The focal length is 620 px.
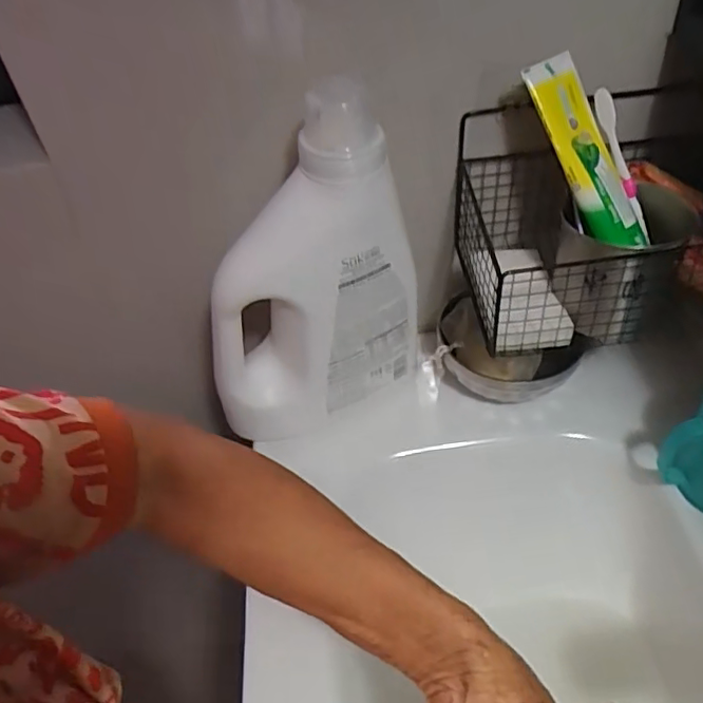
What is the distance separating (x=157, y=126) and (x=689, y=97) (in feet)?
1.436

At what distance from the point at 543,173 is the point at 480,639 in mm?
399

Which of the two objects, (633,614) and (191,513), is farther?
(633,614)

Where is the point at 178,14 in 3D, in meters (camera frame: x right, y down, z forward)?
(-0.108, -0.211, 0.386)

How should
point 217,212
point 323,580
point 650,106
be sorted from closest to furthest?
point 323,580 < point 650,106 < point 217,212

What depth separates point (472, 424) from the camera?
58.3 centimetres

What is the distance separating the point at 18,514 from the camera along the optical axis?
262 millimetres

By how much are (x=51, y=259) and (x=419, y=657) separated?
53.3 centimetres

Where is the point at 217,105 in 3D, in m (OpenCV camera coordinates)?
(-0.101, -0.186, 0.468)

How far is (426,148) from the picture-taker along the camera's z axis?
0.522 meters

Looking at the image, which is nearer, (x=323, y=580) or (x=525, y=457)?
(x=323, y=580)

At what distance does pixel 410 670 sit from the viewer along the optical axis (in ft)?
0.976

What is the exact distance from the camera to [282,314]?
1.681ft

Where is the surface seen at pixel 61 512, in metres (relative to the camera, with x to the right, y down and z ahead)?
(-0.130, 0.072, 0.277)

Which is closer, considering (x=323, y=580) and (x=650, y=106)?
(x=323, y=580)

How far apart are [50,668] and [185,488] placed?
0.394 feet

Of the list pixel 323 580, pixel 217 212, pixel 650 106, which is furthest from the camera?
pixel 217 212

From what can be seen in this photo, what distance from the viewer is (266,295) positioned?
46.3 centimetres

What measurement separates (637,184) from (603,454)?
0.764 ft

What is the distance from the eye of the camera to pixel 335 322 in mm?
489

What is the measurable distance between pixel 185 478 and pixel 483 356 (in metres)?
0.332

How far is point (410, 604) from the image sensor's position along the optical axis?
0.974ft

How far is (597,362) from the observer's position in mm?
583
